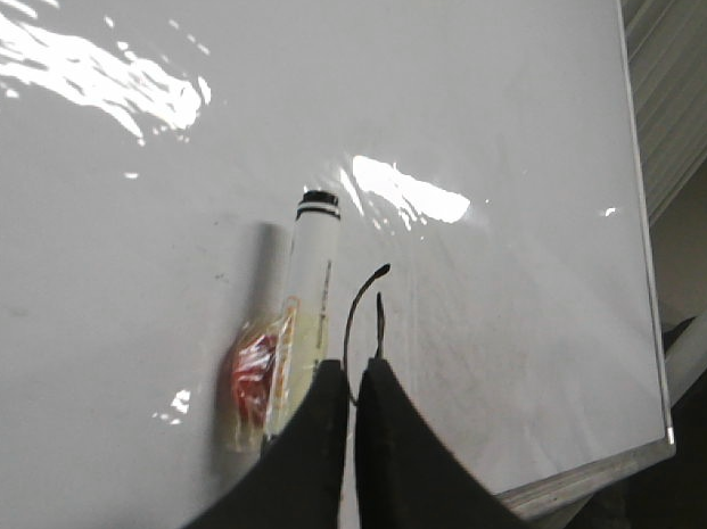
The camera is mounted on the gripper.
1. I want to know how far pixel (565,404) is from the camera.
About 40.6 cm.
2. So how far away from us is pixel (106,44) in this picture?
That's 16.1 cm.
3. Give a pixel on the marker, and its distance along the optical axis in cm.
(312,275), 18.3 cm
